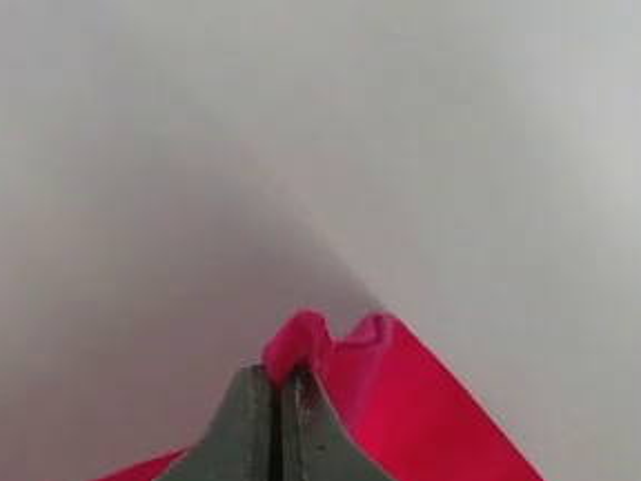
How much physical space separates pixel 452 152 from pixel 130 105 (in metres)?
0.113

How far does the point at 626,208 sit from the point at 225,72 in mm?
142

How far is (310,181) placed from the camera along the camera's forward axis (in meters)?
0.301

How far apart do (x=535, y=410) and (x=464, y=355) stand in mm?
30

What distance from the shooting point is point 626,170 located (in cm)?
29.0

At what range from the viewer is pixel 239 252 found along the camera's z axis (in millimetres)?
303

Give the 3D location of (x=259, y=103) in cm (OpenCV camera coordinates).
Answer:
(-2.1, -4.7, 30.3)

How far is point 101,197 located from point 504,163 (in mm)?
140

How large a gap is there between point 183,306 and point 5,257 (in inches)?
2.72

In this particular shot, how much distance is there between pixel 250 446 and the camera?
103 mm

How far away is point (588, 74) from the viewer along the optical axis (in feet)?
0.957

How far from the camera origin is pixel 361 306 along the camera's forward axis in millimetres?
299

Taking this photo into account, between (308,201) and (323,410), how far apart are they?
0.609 ft

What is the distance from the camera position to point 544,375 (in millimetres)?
293

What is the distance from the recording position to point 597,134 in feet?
0.956

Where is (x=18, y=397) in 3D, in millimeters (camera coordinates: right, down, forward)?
(-110, 57, 311)

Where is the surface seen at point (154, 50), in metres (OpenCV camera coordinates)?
(-0.058, -0.066, 0.306)

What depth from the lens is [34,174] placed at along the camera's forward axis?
1.021 ft
